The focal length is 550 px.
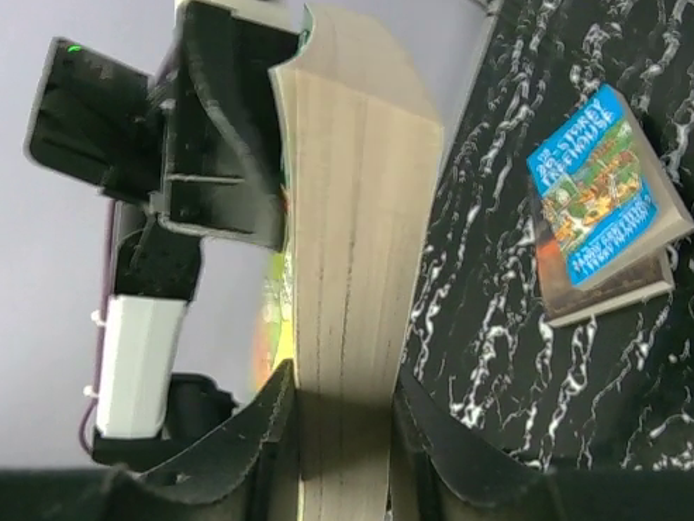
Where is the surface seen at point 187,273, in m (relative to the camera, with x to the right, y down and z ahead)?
(-0.113, 0.010, 0.393)

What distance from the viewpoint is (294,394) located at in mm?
116

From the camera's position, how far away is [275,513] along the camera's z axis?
0.282ft

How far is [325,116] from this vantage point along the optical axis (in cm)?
9.7

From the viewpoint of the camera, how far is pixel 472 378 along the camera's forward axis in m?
0.751

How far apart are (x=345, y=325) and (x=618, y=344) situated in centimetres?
56.0

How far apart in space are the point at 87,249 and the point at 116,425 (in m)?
0.412

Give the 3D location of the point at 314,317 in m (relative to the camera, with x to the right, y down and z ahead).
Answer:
(-0.007, 0.012, 0.112)

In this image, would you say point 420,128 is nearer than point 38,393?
Yes

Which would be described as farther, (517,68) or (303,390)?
(517,68)

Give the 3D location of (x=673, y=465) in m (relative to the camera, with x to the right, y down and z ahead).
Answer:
(0.308, 0.193, 0.501)

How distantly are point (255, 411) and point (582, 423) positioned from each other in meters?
0.585

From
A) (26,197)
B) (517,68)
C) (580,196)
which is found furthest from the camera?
(517,68)

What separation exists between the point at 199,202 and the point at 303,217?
0.525 feet

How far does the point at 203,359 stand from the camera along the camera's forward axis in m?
0.908

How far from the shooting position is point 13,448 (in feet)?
2.648

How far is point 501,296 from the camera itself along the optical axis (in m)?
0.746

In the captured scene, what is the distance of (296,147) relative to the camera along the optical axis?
0.324 feet

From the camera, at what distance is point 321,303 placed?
11.1cm

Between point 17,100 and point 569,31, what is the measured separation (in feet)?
2.450

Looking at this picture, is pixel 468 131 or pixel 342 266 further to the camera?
pixel 468 131

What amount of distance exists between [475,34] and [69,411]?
93.6cm

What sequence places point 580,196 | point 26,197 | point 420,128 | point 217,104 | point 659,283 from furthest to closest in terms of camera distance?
point 26,197 → point 580,196 → point 659,283 → point 217,104 → point 420,128
